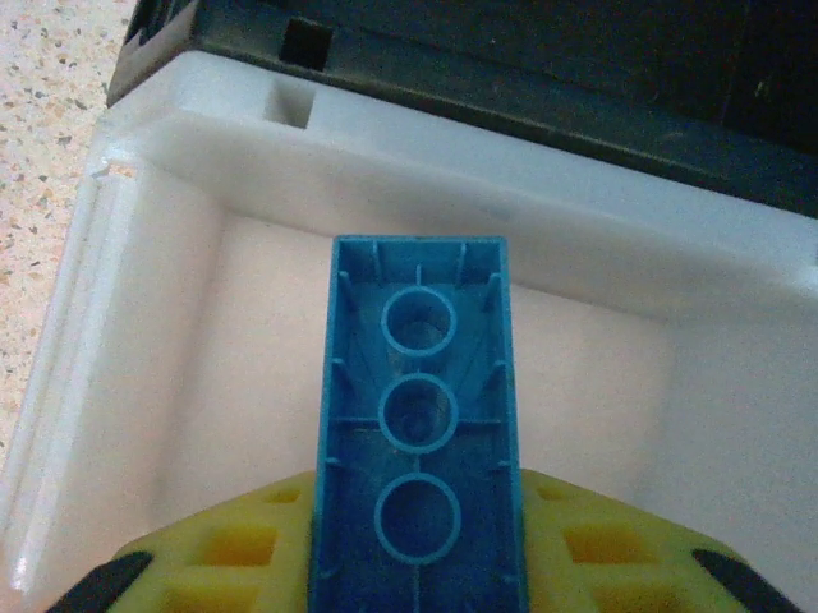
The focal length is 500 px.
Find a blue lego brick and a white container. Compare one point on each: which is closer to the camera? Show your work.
Blue lego brick: at (418, 524), depth ~ 7.6 cm
White container: at (120, 437), depth ~ 12.0 cm
Comparison: 7.6 < 12.0
Closer to the camera: blue lego brick
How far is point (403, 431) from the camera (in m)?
0.08
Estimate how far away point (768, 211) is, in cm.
9.4
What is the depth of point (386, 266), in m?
0.09
